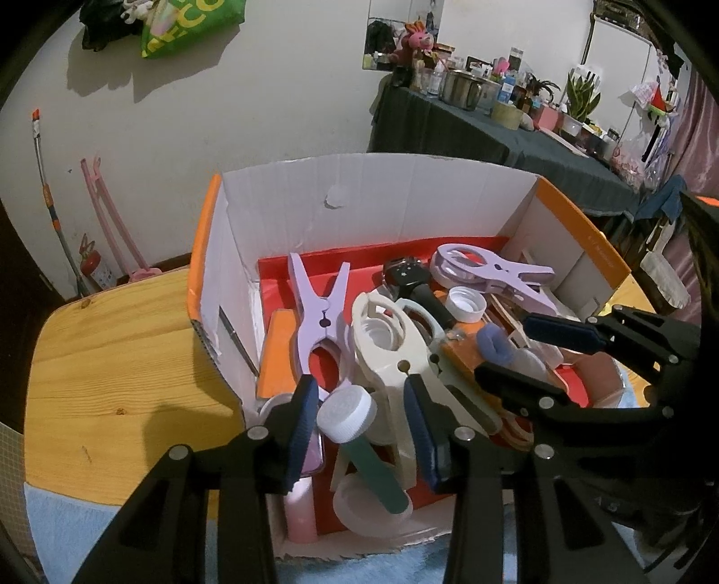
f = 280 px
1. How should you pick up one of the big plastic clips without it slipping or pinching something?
Grip it firmly around its middle.
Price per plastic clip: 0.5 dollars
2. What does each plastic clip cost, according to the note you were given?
Each plastic clip costs 0.5 dollars.
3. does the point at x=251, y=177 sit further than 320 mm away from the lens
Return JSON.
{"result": false}
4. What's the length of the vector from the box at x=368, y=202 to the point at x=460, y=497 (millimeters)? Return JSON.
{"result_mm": 191}
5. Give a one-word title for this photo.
Clutter
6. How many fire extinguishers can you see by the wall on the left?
There is one small red fire extinguisher by the wall.
